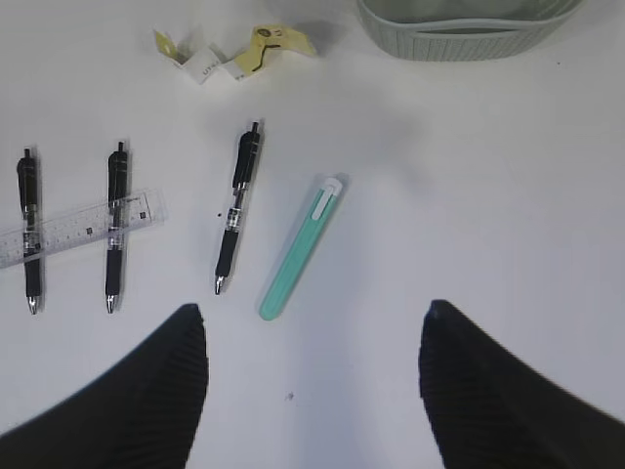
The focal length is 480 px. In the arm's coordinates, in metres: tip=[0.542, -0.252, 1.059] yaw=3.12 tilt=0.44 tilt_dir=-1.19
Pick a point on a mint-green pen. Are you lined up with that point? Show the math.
Mint-green pen: pixel (304, 247)
Going straight down, the gripper lands at: (364, 240)
Gap right in the picture ≈ -0.048 m
Gap up in the picture ≈ -0.005 m
Picture right, in the arm's axes = (cos(yaw), sin(yaw)) = (cos(3.12), sin(3.12)) = (-1.000, 0.022)
Picture up, in the arm's axes = (-sin(yaw), cos(yaw)) = (-0.022, -1.000)
Move = gap right × picture right + gap up × picture up = -0.048 × (-1.000, 0.022) + (-0.005) × (-0.022, -1.000) = (0.048, 0.004) m
Target = tip + move = (0.542, -0.252) + (0.048, 0.004) = (0.590, -0.248) m
Distance to move = √(0.048² + 0.004²) = 0.048 m
Lined up (within 0.02 m)? 0.048 ≥ 0.02, so no
